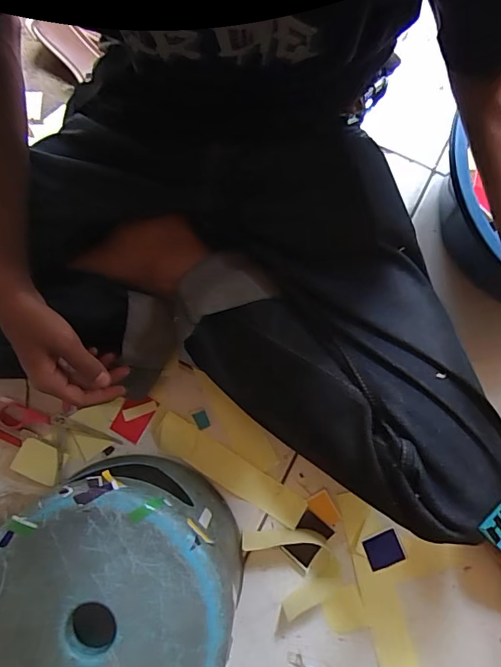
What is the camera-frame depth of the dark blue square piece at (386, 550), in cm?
51.8
